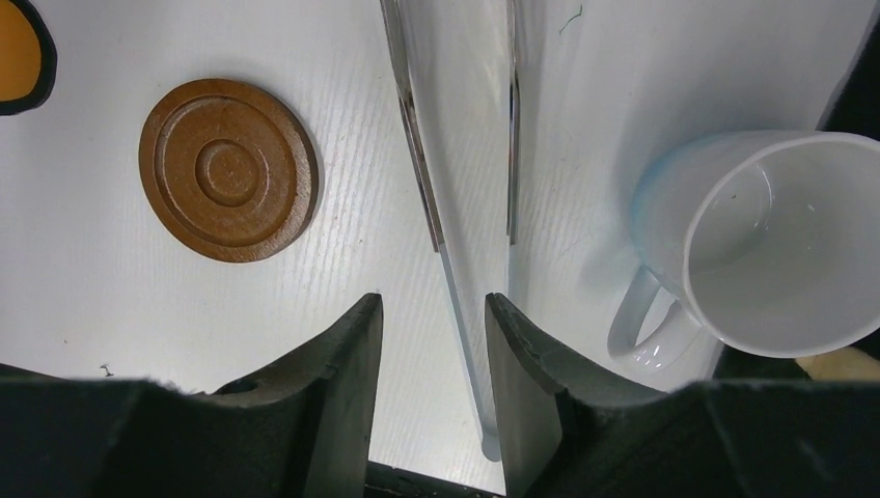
whats the distance to the brown saucer at pixel (x=227, y=153) from the gripper fingers
In centimetres, please.
=> Around 18.5 cm to the brown saucer at pixel (x=227, y=153).
